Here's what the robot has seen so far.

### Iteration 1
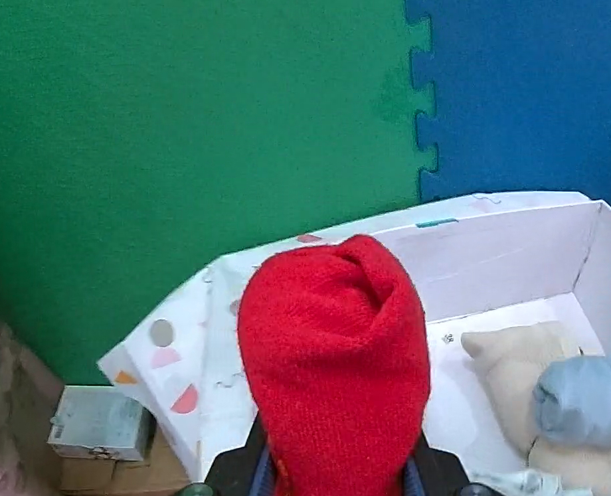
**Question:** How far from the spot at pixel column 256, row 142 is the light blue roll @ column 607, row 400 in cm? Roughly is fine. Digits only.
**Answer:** 39

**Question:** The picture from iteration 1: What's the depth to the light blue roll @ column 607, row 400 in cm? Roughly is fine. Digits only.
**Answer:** 16


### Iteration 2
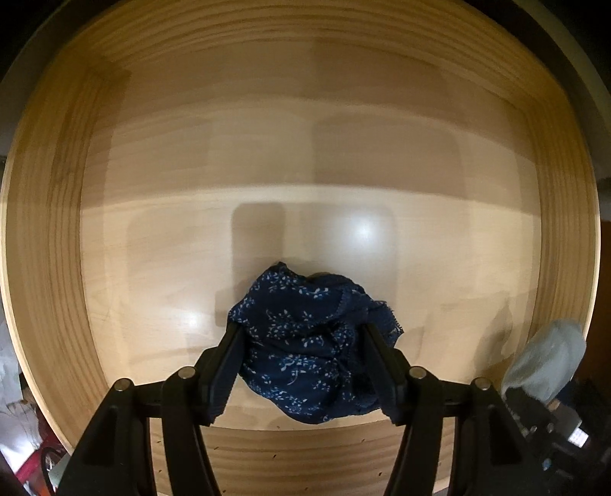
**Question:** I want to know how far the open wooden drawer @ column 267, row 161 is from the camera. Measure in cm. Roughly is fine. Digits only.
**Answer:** 11

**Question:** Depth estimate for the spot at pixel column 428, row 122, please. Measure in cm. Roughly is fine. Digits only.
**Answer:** 11


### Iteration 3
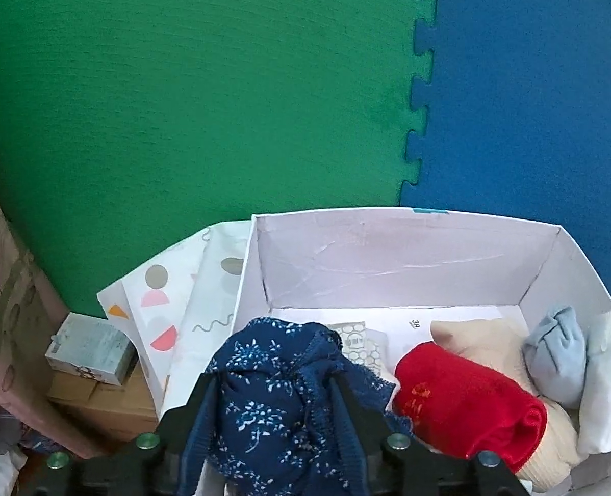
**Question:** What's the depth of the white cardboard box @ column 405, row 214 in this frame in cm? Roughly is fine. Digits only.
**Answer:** 24


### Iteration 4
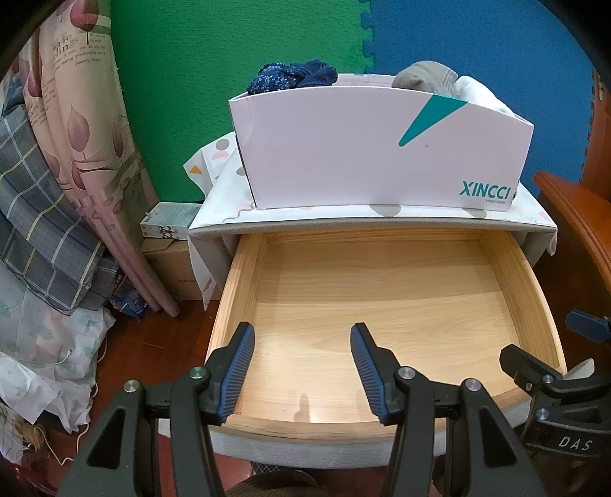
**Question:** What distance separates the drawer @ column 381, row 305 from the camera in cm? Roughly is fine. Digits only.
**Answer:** 30

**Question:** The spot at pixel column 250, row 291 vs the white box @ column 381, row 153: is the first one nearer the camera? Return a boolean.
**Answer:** false

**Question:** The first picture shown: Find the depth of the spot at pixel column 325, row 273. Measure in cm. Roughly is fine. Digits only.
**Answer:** 10

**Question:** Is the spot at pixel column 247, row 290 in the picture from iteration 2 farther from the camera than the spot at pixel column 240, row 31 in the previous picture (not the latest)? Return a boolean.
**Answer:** false

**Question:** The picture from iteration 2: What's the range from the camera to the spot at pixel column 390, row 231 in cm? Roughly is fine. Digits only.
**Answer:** 12

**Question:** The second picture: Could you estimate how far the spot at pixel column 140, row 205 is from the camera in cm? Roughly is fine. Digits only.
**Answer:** 11

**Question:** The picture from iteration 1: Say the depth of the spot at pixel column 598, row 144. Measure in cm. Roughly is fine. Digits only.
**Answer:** 43

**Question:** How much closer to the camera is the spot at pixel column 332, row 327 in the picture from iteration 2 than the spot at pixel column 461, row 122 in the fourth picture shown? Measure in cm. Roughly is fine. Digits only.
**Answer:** 3

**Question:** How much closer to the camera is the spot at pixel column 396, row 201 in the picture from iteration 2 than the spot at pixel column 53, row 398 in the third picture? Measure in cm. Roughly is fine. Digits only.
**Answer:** 29

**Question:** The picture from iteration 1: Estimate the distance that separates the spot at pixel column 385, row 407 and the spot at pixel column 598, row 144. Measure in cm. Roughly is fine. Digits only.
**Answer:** 53

